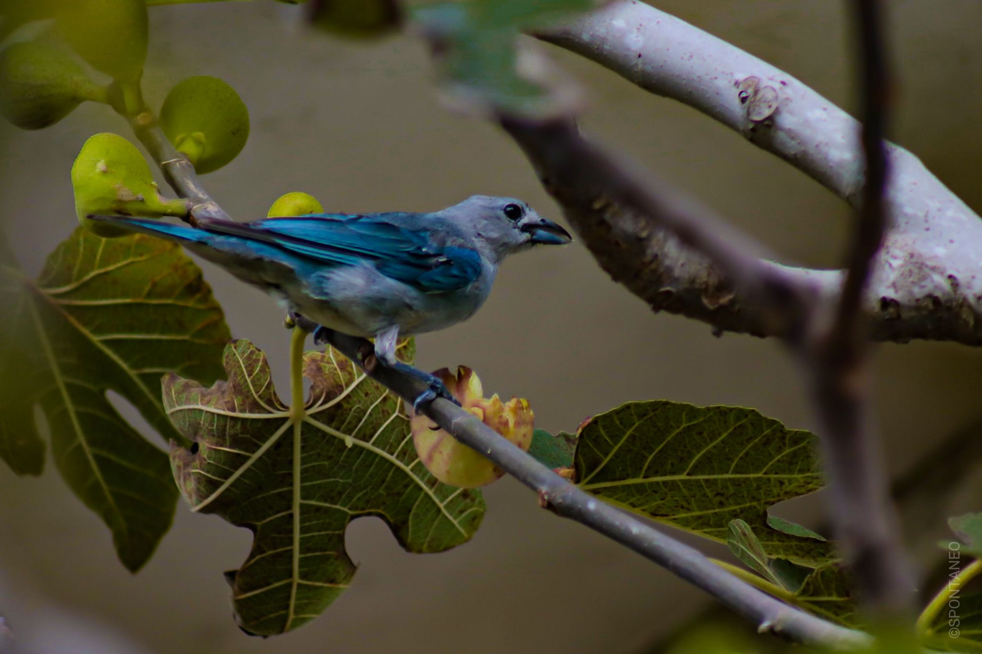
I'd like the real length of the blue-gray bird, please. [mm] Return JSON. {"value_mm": 190}
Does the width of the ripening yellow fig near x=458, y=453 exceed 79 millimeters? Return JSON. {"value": false}
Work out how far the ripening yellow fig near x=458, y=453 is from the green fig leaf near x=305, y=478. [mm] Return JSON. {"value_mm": 98}
